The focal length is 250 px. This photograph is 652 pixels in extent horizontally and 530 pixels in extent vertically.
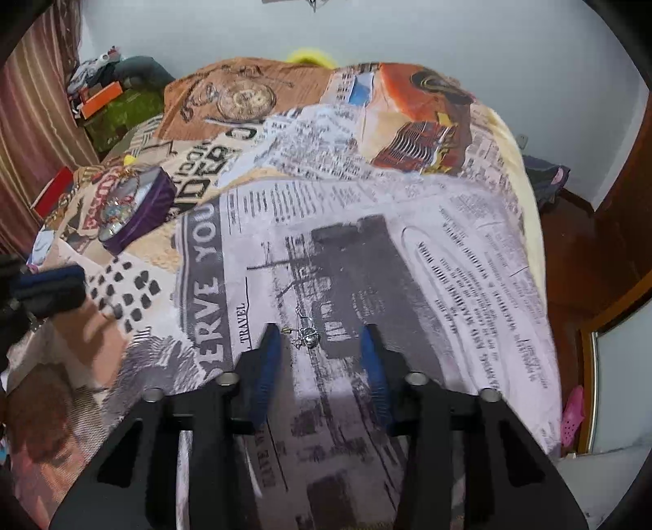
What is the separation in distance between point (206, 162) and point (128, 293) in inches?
7.29

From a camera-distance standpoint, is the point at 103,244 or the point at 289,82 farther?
the point at 289,82

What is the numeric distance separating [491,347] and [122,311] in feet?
0.726

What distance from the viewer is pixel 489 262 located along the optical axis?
0.145 metres

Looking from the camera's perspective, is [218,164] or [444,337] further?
[218,164]

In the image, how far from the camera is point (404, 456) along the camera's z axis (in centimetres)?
8.4

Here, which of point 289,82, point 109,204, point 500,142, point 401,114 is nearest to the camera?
point 109,204

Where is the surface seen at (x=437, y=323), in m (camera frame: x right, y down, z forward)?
(0.066, 0.030, 0.125)

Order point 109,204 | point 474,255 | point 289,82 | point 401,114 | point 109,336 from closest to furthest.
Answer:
1. point 109,336
2. point 474,255
3. point 109,204
4. point 401,114
5. point 289,82

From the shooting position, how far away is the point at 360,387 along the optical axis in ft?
0.357

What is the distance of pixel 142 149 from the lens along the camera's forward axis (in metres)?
0.403

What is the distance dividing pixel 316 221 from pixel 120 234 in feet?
0.576

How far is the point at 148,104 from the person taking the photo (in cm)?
107.5

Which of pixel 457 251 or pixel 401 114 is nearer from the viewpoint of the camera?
pixel 457 251

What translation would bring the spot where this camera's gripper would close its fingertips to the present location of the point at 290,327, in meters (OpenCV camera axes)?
(-0.016, -0.005, 0.002)

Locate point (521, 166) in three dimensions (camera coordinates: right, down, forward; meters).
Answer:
(0.363, -0.183, 0.310)

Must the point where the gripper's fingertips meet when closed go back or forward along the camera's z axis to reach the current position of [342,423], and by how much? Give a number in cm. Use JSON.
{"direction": "back", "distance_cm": 3.2}

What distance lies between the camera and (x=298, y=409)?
0.101 m

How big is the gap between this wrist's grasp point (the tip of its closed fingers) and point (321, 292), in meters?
0.027

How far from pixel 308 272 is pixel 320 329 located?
0.036 metres

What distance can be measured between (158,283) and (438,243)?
0.612 ft

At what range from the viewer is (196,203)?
21.5 cm

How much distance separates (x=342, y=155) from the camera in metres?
0.240

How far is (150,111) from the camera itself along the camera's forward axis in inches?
44.45

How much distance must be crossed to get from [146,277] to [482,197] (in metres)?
0.280

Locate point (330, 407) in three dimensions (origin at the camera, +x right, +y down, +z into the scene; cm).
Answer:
(0.6, 6.3, 10.2)

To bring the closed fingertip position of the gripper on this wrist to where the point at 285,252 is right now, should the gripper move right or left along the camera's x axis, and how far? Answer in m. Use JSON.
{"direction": "left", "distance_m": 0.021}
